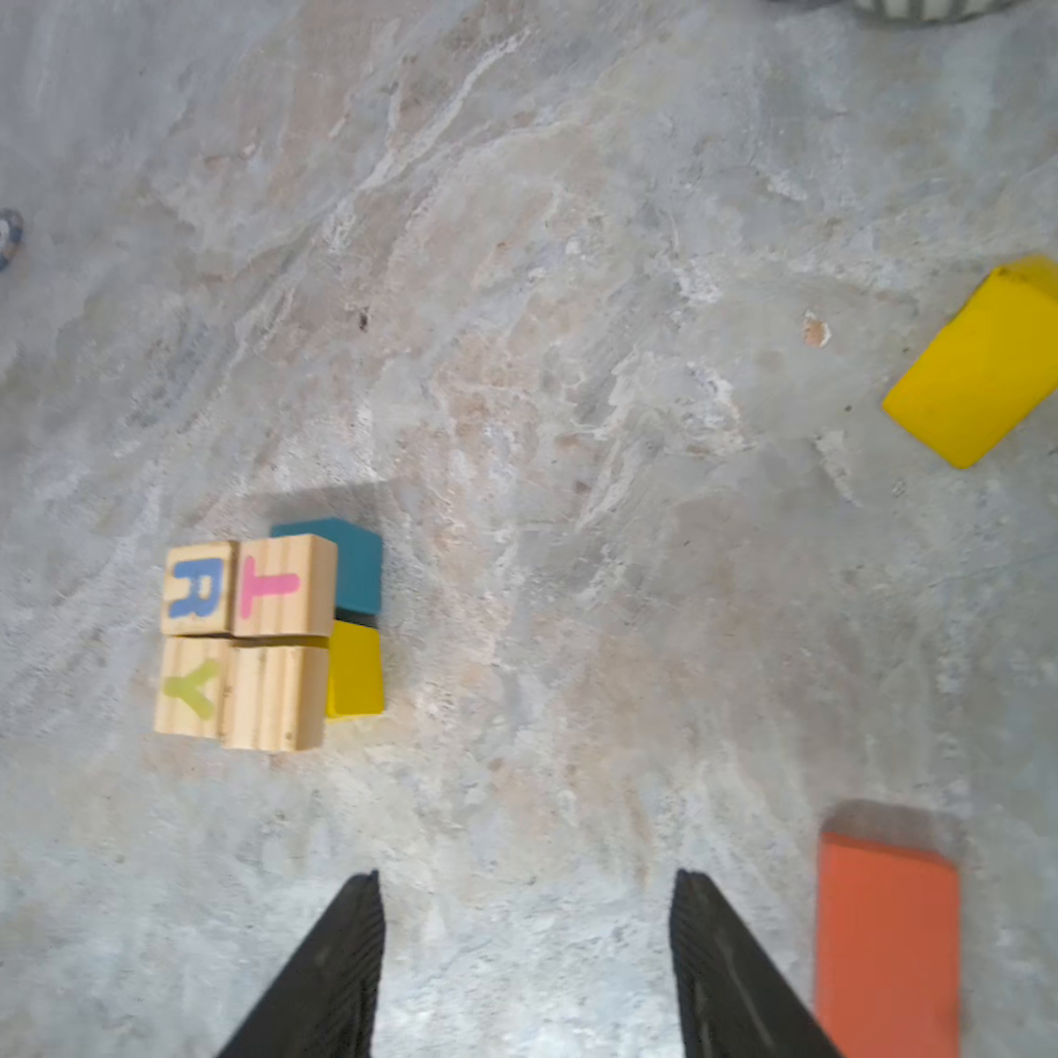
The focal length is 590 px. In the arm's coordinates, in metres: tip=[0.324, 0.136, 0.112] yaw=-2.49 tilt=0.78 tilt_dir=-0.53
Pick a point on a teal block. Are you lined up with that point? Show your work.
Teal block: at (356, 541)
Going straight down, the gripper lands at: (630, 820)
Error right in the picture ≈ -0.092 m
Error up in the picture ≈ 0.089 m
Picture right, in the arm's axes = (cos(yaw), sin(yaw)) = (cos(-2.49), sin(-2.49)) = (-0.795, -0.606)
Picture up, in the arm's axes = (-sin(yaw), cos(yaw)) = (0.606, -0.795)
Move = error right * picture right + error up * picture up = -0.092 * (-0.795, -0.606) + 0.089 * (0.606, -0.795) = (0.127, -0.015) m
Goal = tip + move = (0.324, 0.136) + (0.127, -0.015) = (0.451, 0.121) m
Distance to move = sqrt(0.127^2 + (-0.015)^2) = 0.128 m
Lined up (within 0.02 m)? 0.128 >= 0.02, so no
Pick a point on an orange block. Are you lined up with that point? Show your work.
Orange block: at (885, 972)
Going straight down, the gripper lands at: (630, 820)
Error right in the picture ≈ 0.064 m
Error up in the picture ≈ -0.029 m
Picture right, in the arm's axes = (cos(yaw), sin(yaw)) = (cos(-2.49), sin(-2.49)) = (-0.795, -0.606)
Picture up, in the arm's axes = (-sin(yaw), cos(yaw)) = (0.606, -0.795)
Move = error right * picture right + error up * picture up = 0.064 * (-0.795, -0.606) + (-0.029) * (0.606, -0.795) = (-0.068, -0.016) m
Goal = tip + move = (0.324, 0.136) + (-0.068, -0.016) = (0.256, 0.120) m
Distance to move = sqrt((-0.068)^2 + (-0.016)^2) = 0.070 m
Lined up (within 0.02 m)? 0.070 >= 0.02, so no
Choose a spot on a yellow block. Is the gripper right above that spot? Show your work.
Yellow block: at (1039, 317)
Going straight down, the gripper lands at: (630, 820)
Error right in the picture ≈ 0.113 m
Error up in the picture ≈ 0.116 m
Picture right, in the arm's axes = (cos(yaw), sin(yaw)) = (cos(-2.49), sin(-2.49)) = (-0.795, -0.606)
Picture up, in the arm's axes = (-sin(yaw), cos(yaw)) = (0.606, -0.795)
Move = error right * picture right + error up * picture up = 0.113 * (-0.795, -0.606) + 0.116 * (0.606, -0.795) = (-0.020, -0.161) m
Goal = tip + move = (0.324, 0.136) + (-0.020, -0.161) = (0.304, -0.025) m
Distance to move = sqrt((-0.020)^2 + (-0.161)^2) = 0.162 m
Lined up (within 0.02 m)? 0.162 >= 0.02, so no
